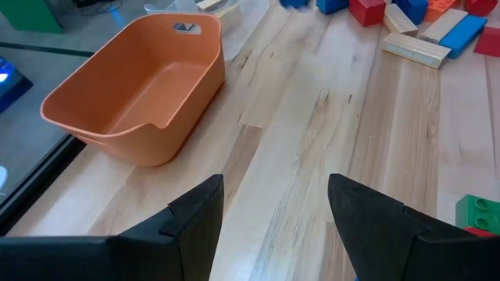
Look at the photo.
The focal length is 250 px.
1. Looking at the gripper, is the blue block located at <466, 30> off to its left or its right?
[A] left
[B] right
B
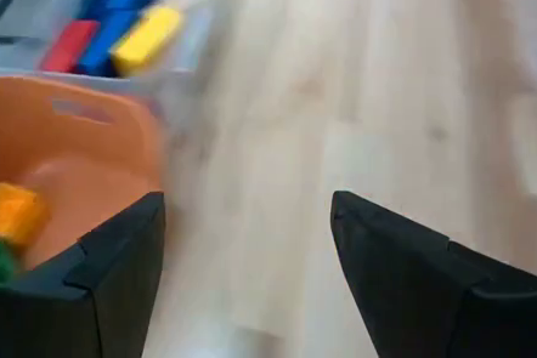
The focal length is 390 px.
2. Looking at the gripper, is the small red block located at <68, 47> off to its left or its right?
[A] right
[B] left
B
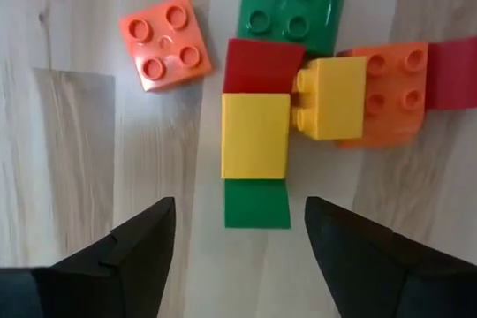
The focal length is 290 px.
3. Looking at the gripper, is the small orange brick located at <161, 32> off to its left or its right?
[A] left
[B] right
A
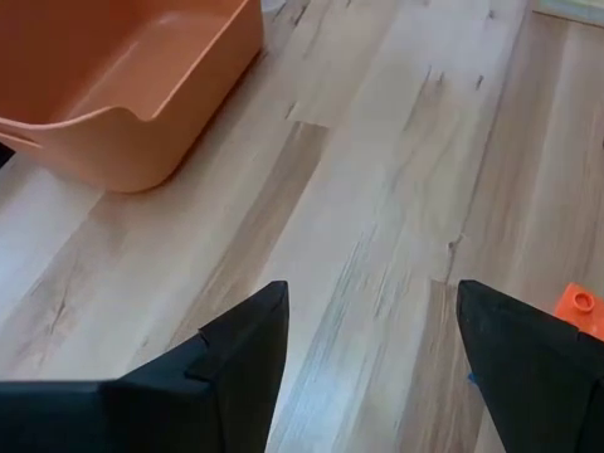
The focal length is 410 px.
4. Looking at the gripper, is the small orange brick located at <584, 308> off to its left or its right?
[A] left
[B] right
B
